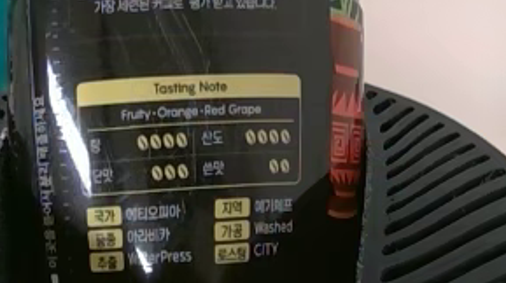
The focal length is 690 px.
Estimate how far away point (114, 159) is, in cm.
9.4
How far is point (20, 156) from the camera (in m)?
0.100
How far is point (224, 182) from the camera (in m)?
0.095
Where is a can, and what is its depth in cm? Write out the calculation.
Pixel: (189, 138)
Edge pixels: (11, 31), (361, 31)
Span in the image = 361 - 11 = 350 px
Actual span ≈ 5.2 cm
Depth = focal length * actual span / span in the image = 690 * 5.2 / 350 = 10.3 cm
